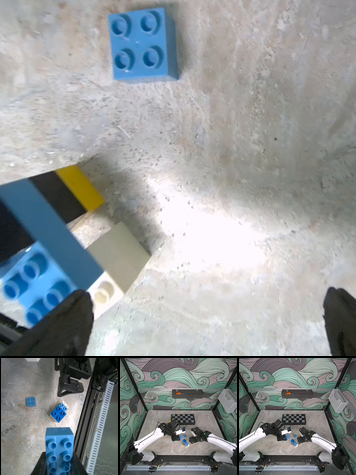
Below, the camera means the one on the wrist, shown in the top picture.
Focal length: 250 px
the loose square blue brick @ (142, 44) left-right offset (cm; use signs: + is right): -3.3
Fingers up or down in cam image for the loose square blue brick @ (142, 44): up
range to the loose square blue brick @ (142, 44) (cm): 13.1
